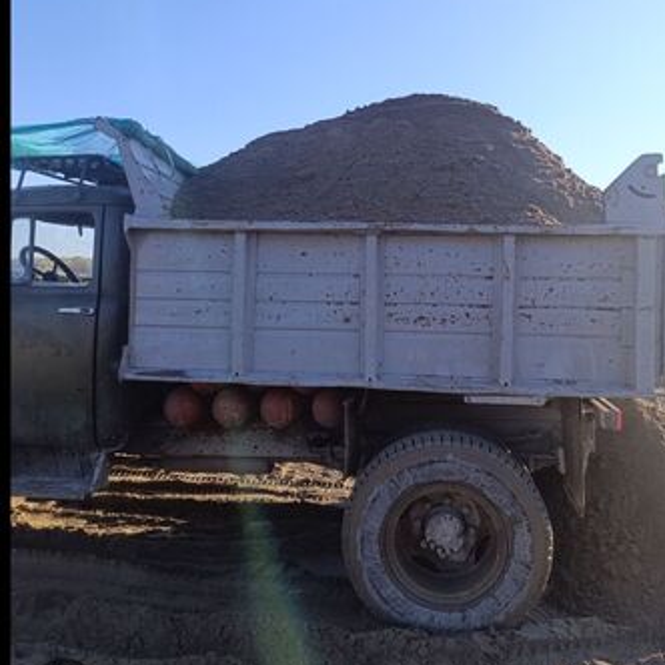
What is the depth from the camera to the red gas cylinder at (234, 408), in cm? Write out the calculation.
Opposite edges: (231, 387), (231, 430)
True span across the view ≈ 24.4 cm
Span in pixels = 430 - 387 = 43 px
Focal length ≈ 800 px
Depth = focal length × true span / span in pixels = 800 × 24.4 / 43 = 454.0 cm
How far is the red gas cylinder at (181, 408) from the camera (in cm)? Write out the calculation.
Opposite edges: (183, 386), (184, 430)
True span across the view ≈ 25.3 cm
Span in pixels = √((184 - 183)² + (430 - 386)²) = 44 px
Depth = focal length × true span / span in pixels = 800 × 25.3 / 44 = 460.0 cm
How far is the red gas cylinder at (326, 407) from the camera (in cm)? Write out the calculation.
Opposite edges: (327, 390), (327, 429)
True span across the view ≈ 22.4 cm
Span in pixels = 429 - 390 = 39 px
Depth = focal length × true span / span in pixels = 800 × 22.4 / 39 = 459.5 cm
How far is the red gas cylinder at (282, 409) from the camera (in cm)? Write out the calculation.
Opposite edges: (279, 389), (279, 430)
True span across the view ≈ 23.1 cm
Span in pixels = 430 - 389 = 41 px
Depth = focal length × true span / span in pixels = 800 × 23.1 / 41 = 450.7 cm
